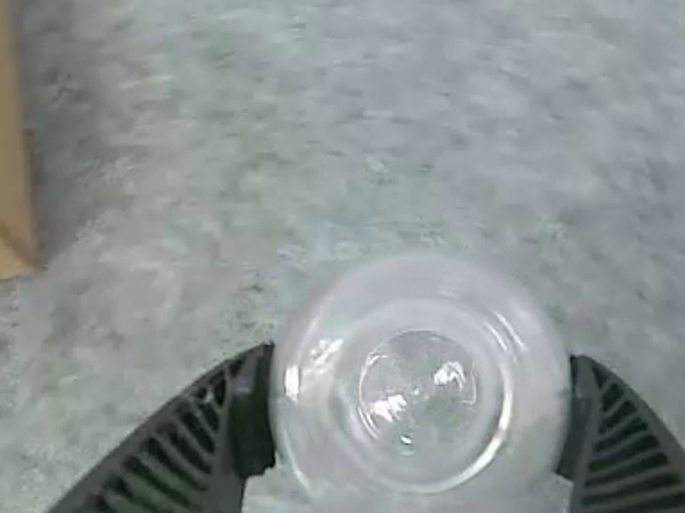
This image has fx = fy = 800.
How far away does the point at x=580, y=442 sit from the point where this was shot? A rough figure will do. From the viewpoint of this photo, the point at x=580, y=442 is 11 cm away.
How far from the camera would you say the point at x=163, y=190 is? A rough figure will do. The distance between the lens and the point at x=163, y=190 is 26 cm.
The point at x=562, y=15: less than 18 cm from camera? No
the point at x=161, y=202 vs the point at x=673, y=426, which is further away Of the point at x=161, y=202 and the point at x=673, y=426, the one farther from the camera is the point at x=161, y=202.
